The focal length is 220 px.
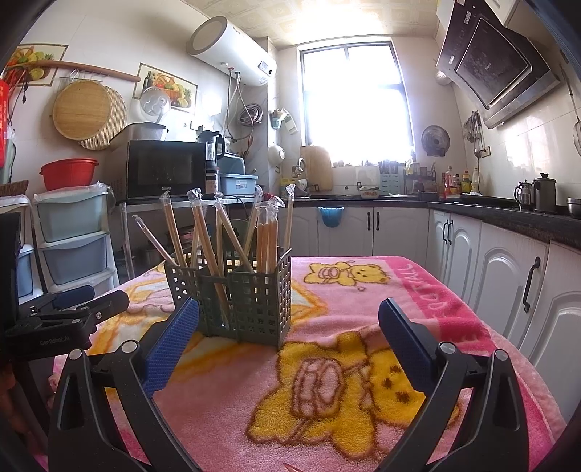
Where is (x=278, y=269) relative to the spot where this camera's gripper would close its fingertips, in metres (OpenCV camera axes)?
(-0.013, -0.001, 0.123)

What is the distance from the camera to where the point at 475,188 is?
3.986 ft

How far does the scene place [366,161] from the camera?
77.52 inches

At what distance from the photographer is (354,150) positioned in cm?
204.3

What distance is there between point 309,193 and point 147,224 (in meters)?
1.442

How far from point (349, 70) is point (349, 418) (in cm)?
277.6

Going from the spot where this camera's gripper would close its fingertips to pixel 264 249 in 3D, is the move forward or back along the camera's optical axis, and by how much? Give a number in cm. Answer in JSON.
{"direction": "forward", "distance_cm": 10.1}

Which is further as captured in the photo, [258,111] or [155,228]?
[258,111]

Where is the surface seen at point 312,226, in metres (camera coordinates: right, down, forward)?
(0.178, -0.090, 1.656)

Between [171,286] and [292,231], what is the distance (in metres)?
1.505

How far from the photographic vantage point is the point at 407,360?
6.9 cm

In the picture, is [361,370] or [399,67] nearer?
[361,370]

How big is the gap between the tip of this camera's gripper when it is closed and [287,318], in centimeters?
19.7

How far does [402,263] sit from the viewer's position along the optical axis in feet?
1.927

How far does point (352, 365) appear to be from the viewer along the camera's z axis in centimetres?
22.4

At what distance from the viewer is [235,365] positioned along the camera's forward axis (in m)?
0.233

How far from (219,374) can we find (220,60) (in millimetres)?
1970

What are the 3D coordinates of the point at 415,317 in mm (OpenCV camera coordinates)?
(204, 127, 302)

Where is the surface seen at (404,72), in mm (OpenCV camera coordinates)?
(1209, -1727, 1595)

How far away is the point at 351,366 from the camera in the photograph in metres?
0.223

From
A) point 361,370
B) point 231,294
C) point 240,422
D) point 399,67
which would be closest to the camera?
point 240,422

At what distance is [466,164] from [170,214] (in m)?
2.248

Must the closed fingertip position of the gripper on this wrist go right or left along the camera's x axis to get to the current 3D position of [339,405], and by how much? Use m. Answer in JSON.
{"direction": "right", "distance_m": 0.048}

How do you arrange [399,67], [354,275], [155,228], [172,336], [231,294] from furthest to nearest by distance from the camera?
1. [399,67]
2. [155,228]
3. [354,275]
4. [231,294]
5. [172,336]

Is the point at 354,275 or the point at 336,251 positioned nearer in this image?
the point at 354,275

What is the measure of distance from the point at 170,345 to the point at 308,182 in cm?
211.7

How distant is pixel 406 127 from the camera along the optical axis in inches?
70.57
